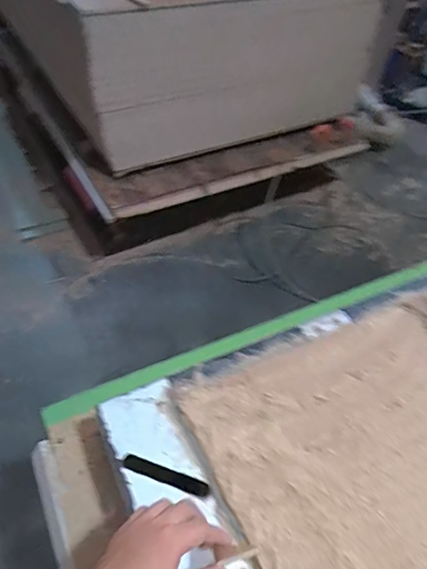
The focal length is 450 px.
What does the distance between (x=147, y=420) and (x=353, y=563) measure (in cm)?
31.9

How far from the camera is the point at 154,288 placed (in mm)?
2074

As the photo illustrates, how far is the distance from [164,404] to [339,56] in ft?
5.935

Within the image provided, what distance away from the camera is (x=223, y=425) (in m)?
0.663

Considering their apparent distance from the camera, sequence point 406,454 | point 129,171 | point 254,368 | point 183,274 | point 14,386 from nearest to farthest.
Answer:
point 406,454 < point 254,368 < point 14,386 < point 129,171 < point 183,274

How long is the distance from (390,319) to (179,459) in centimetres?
44.2

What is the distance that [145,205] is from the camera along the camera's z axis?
169.9 cm

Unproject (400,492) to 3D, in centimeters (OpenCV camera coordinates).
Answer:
(24.9, 27.7, 61.5)

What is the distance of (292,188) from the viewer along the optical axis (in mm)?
2326

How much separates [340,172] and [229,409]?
6.711ft

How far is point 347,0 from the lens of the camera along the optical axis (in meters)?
1.775

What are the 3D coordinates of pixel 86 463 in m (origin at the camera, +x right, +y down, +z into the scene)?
(-0.211, 0.296, 0.754)

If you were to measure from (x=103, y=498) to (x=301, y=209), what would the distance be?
1808mm

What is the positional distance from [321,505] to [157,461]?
0.225m

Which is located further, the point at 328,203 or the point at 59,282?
the point at 328,203

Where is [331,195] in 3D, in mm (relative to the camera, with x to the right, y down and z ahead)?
(620, -466, 2378)

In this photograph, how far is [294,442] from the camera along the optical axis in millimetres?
648

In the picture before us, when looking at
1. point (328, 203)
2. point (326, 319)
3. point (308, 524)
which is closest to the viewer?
point (308, 524)

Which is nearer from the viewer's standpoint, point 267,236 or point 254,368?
point 254,368

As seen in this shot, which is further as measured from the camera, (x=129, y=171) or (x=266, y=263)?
(x=266, y=263)

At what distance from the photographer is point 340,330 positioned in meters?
0.795

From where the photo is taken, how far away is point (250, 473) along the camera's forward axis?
2.004 feet

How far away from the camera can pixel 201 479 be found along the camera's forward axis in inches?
24.54
